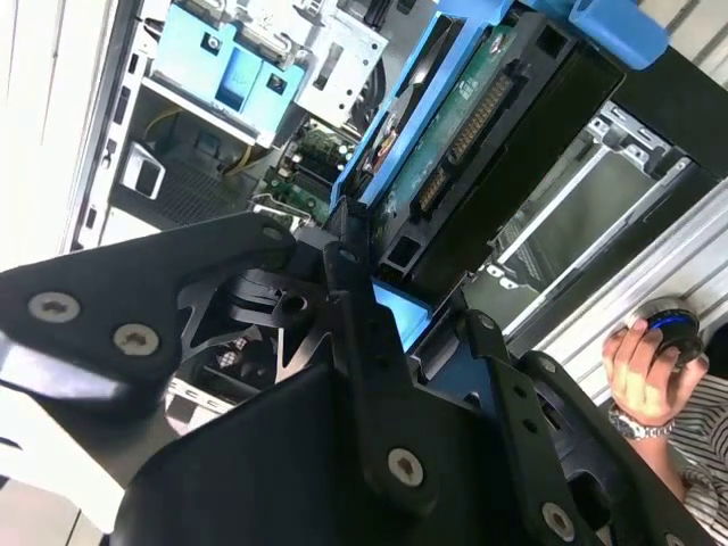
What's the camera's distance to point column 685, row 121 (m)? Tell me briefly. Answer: Its depth is about 0.261 m.
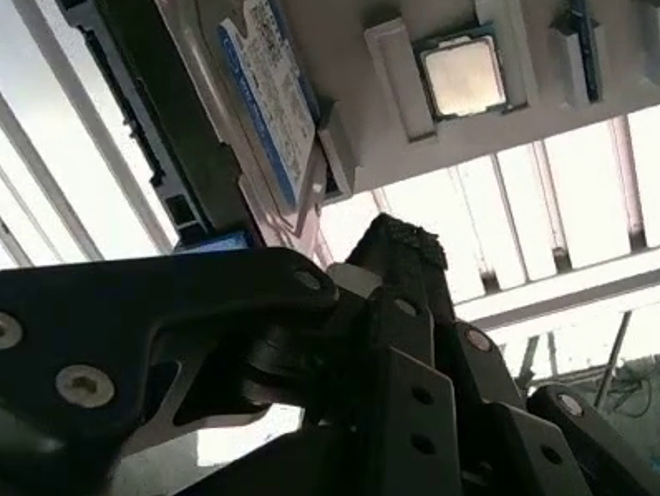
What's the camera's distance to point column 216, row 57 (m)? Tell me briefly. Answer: Its depth is about 0.176 m.
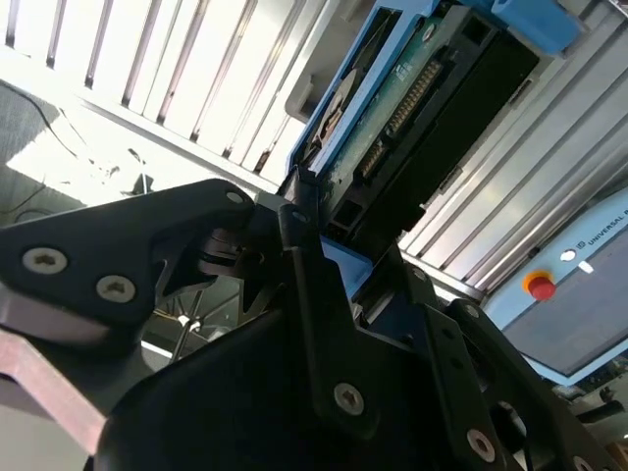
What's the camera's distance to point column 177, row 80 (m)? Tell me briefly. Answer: Its depth is about 0.410 m.
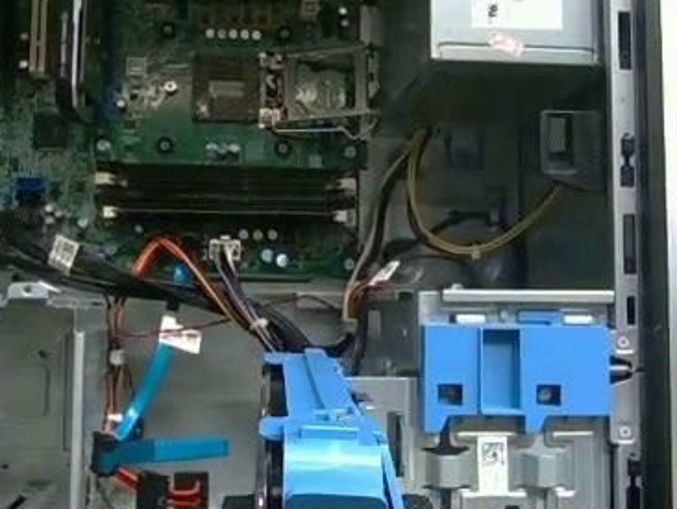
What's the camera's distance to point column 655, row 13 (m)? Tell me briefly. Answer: Its depth is about 0.337 m.
